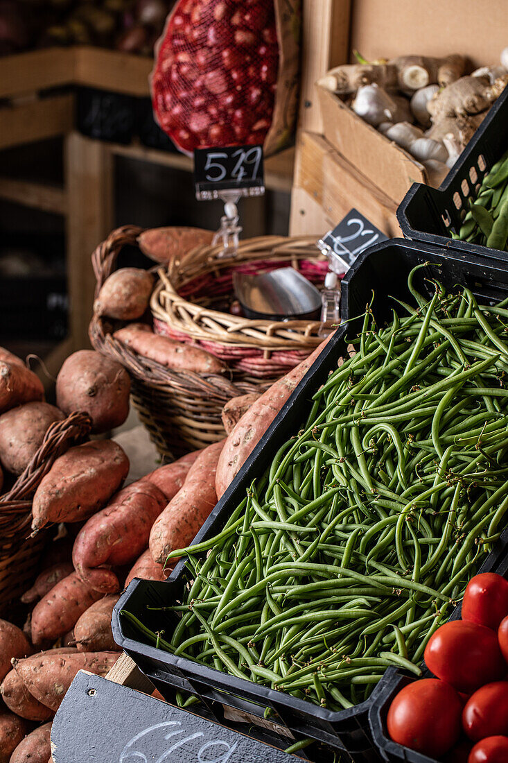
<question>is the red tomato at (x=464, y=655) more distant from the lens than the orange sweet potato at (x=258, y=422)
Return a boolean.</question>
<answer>false</answer>
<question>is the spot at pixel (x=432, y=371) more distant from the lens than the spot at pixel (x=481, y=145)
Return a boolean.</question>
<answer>false</answer>
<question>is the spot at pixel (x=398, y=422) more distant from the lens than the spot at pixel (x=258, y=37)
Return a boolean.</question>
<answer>false</answer>
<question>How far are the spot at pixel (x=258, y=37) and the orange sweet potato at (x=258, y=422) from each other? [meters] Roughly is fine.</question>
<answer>0.8 m</answer>
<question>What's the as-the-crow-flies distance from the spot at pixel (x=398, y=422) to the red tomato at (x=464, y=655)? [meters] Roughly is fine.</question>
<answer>0.3 m</answer>
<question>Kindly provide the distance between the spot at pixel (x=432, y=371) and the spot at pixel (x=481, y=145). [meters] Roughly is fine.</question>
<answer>0.4 m</answer>
